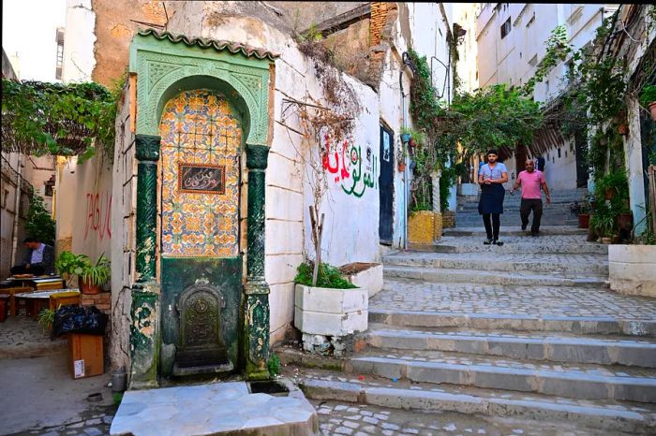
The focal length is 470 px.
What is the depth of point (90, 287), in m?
5.73
